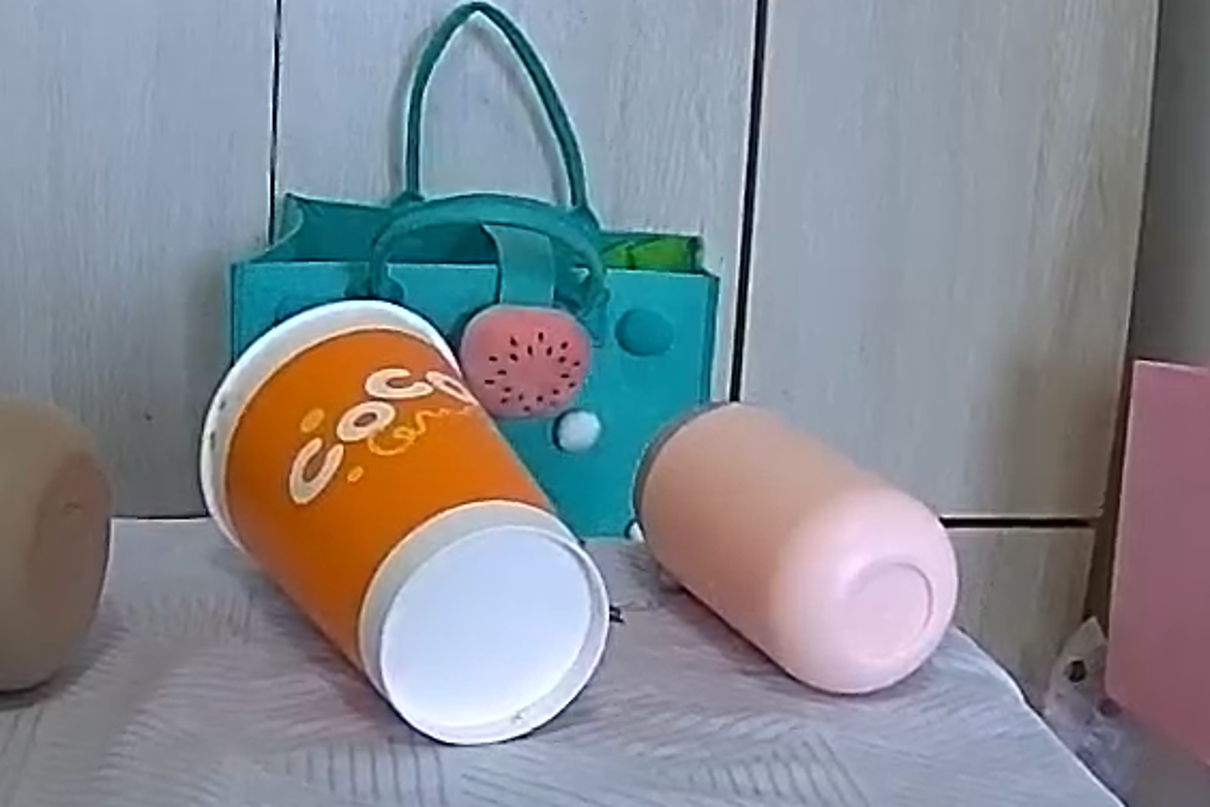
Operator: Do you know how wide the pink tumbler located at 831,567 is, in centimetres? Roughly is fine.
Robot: 6 centimetres.
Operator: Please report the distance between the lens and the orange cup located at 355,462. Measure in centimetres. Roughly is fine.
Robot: 41 centimetres.
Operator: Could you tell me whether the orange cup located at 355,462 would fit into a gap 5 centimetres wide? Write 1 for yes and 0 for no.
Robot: 0
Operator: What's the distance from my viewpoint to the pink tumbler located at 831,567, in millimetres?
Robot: 418 millimetres.
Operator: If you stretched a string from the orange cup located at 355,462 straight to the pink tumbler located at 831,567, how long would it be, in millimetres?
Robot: 128 millimetres.
